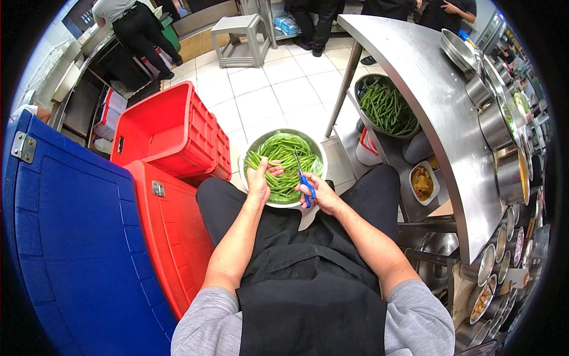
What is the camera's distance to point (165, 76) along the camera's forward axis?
122.1 centimetres

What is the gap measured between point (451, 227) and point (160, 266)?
81.7 cm

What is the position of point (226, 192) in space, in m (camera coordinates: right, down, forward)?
(-0.162, 0.032, 0.535)

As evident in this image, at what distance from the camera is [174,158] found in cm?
61.5

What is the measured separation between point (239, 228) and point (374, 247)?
358 mm

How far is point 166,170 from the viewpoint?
2.228 feet

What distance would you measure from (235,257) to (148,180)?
36.0 cm

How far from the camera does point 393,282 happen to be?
0.994 feet

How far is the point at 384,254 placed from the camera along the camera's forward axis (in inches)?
15.00

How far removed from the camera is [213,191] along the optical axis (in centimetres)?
53.3

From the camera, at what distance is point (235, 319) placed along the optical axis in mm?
229

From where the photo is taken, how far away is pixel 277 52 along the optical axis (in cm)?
125.0

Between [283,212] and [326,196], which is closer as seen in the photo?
[326,196]

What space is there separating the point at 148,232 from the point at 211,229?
20.3 cm

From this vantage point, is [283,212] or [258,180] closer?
[258,180]

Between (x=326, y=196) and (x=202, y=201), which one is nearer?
(x=326, y=196)

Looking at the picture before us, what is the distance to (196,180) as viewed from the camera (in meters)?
0.96

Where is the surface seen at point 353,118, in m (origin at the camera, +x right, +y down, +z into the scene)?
(0.429, -0.369, 0.956)

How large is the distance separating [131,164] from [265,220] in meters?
0.48

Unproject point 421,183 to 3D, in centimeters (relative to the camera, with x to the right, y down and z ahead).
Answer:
(50.8, 0.7, 50.8)

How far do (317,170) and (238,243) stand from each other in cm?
35.6

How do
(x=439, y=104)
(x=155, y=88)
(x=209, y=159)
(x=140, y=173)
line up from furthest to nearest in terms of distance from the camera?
(x=155, y=88) > (x=209, y=159) > (x=140, y=173) > (x=439, y=104)

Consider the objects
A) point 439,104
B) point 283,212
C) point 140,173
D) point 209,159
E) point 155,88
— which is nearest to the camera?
point 439,104
